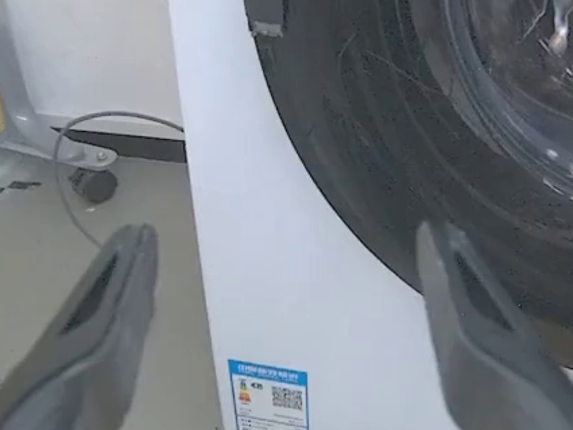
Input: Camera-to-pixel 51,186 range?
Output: Pixel 51,186 sits 109.5 cm from the camera.
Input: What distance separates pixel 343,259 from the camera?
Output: In this image, the depth of pixel 343,259 is roughly 46.6 cm.
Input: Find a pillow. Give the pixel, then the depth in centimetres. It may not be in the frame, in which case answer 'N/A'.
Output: N/A
